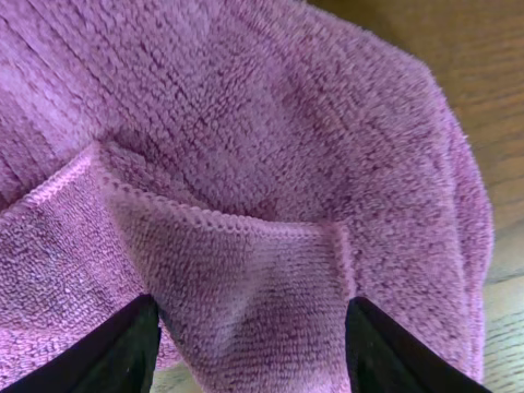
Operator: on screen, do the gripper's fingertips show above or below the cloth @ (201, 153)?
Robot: below
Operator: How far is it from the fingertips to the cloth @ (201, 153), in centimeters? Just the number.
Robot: 5.8
